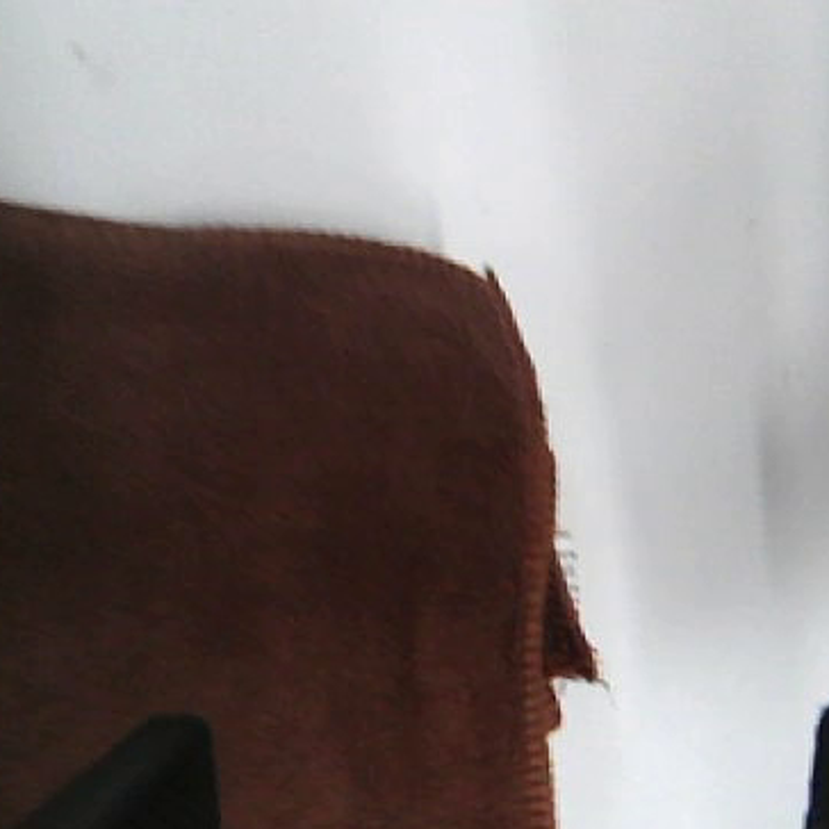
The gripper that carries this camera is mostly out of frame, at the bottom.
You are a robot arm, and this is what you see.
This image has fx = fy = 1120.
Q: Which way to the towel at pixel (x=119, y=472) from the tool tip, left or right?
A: Left.
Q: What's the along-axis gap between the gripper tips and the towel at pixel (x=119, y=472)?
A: 0.07 metres.
